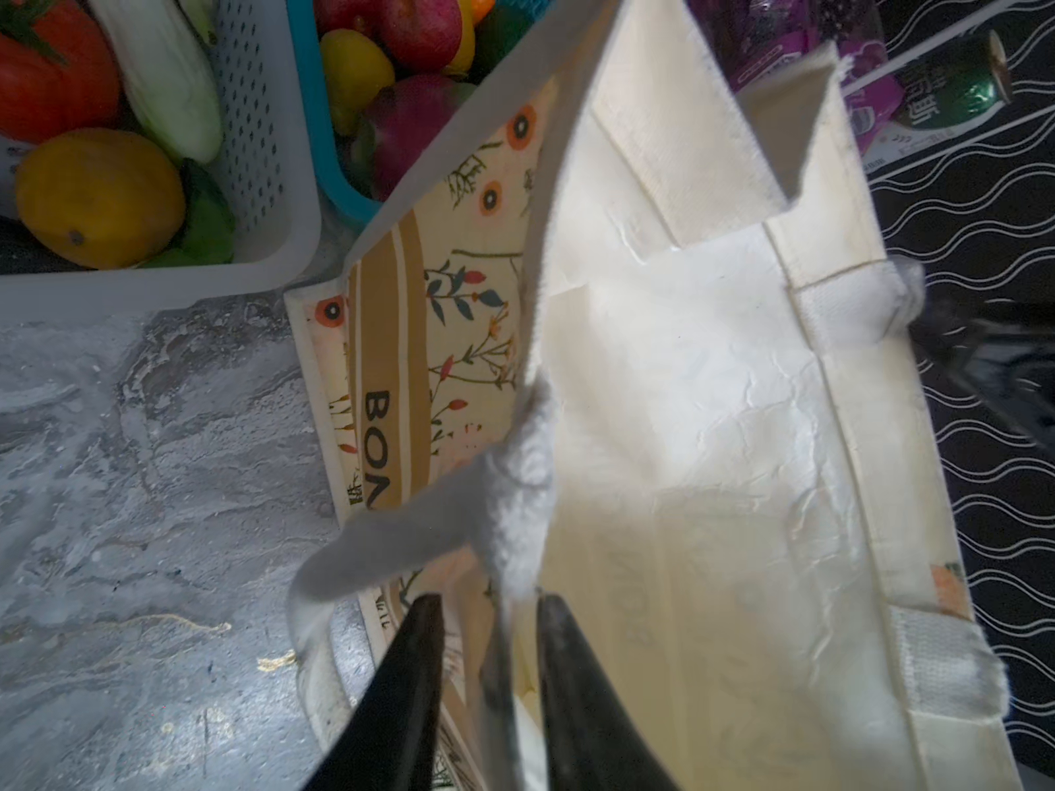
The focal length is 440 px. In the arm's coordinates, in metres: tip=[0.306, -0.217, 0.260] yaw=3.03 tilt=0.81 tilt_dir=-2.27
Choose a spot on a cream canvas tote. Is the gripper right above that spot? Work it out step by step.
Cream canvas tote: pixel (692, 410)
Where the gripper would land: (306, 511)
Offset right in the image ≈ 0.174 m
Offset up in the image ≈ 0.057 m
Image right, in the arm's axes = (cos(yaw), sin(yaw)) = (cos(3.03), sin(3.03)) = (-0.994, 0.111)
Image up, in the arm's axes = (-sin(yaw), cos(yaw)) = (-0.111, -0.994)
Move = offset right × image right + offset up × image up = 0.174 × (-0.994, 0.111) + 0.057 × (-0.111, -0.994) = (-0.179, -0.037) m
Goal = tip + move = (0.306, -0.217) + (-0.179, -0.037) = (0.127, -0.254) m
Length of the move = √((-0.179)² + (-0.037)²) = 0.183 m
Lined up (within 0.02 m)? 0.183 ≥ 0.02, so no
